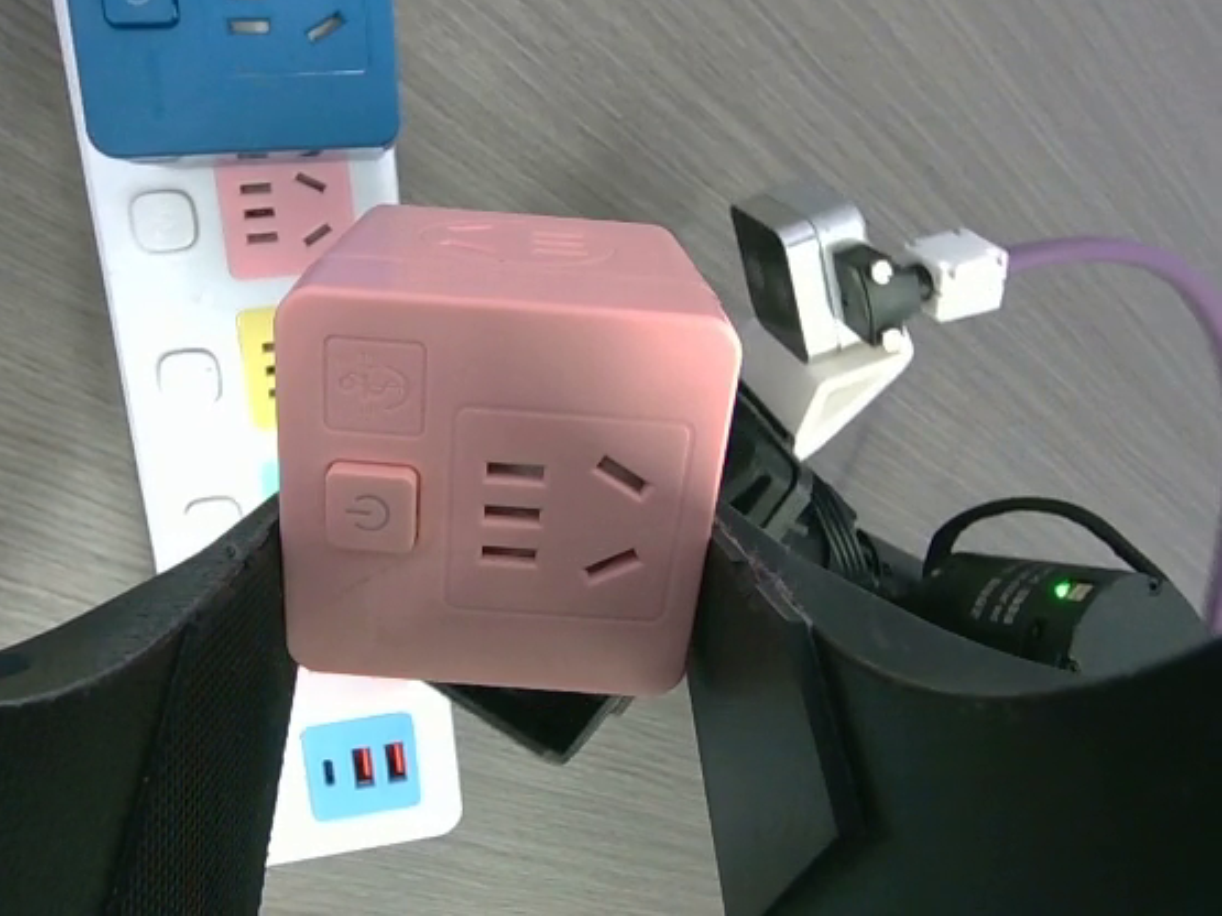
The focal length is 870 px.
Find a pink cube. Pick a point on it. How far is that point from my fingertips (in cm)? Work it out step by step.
Where the fingertips would meet: pixel (500, 498), depth: about 14.9 cm
Pink cube: pixel (509, 386), depth: about 10.8 cm
Forward = object depth - fingertip depth = 10.8 - 14.9 = -4.1 cm
Right of the fingertips: about 0.2 cm
Down from the fingertips: about -1.9 cm
Total distance = sqrt(forward^2 + right^2 + down^2) = sqrt((-4.1)^2 + 0.2^2 + (-1.9)^2) = 4.5 cm
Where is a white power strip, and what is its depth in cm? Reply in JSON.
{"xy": [205, 463], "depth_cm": 24.0}
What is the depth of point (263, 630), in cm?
11.2
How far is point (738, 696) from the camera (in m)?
0.107
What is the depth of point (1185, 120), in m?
0.506
